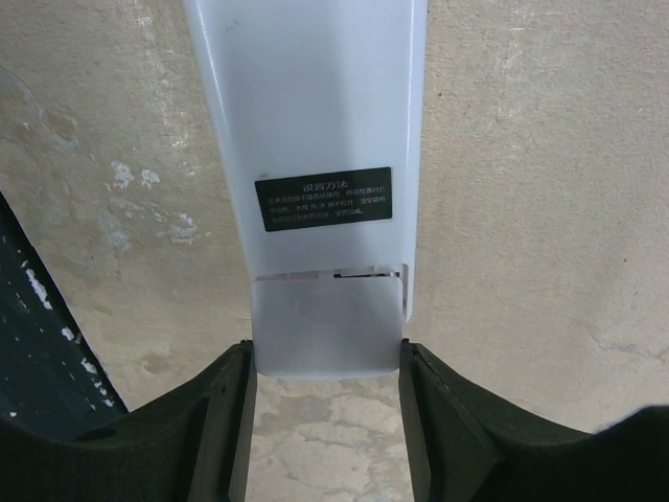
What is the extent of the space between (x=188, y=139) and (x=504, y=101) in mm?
92

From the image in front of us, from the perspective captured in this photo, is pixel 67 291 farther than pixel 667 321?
No

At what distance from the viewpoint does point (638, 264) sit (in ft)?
0.568

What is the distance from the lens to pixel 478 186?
0.484 ft

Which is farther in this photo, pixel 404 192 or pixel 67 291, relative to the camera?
pixel 67 291

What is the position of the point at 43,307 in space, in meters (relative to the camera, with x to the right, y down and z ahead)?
(-0.109, 0.021, 0.168)

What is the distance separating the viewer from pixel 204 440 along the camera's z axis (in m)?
0.075

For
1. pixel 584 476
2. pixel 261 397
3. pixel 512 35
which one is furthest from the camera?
pixel 261 397

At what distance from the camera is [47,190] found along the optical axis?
0.460ft

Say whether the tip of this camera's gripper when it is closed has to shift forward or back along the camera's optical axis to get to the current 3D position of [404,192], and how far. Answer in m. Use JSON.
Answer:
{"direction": "back", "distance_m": 0.023}

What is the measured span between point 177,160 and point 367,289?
2.75 inches

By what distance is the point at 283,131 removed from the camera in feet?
0.374

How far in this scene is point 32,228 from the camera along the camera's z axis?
149 millimetres

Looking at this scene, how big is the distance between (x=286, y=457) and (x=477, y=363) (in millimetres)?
120

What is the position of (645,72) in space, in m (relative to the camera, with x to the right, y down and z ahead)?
(0.088, -0.050, 0.127)

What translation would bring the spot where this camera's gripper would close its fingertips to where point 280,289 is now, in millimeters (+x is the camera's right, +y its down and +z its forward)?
(-15, -16, -7)

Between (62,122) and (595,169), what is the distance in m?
0.162

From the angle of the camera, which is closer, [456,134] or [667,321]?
[456,134]

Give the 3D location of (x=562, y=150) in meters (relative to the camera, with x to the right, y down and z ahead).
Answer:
(0.071, -0.031, 0.141)

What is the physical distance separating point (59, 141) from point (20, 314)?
0.077m

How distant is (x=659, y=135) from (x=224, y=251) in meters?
0.145

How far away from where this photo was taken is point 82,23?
0.368 ft

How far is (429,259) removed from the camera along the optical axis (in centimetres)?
16.6

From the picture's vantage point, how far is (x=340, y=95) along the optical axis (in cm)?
11.0

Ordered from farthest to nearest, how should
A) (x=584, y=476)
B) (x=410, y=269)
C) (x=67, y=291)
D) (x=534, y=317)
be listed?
(x=534, y=317) > (x=67, y=291) > (x=410, y=269) > (x=584, y=476)

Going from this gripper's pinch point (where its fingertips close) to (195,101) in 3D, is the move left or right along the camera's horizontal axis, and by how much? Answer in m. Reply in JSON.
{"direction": "left", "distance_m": 0.037}

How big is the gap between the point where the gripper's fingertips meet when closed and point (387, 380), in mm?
74
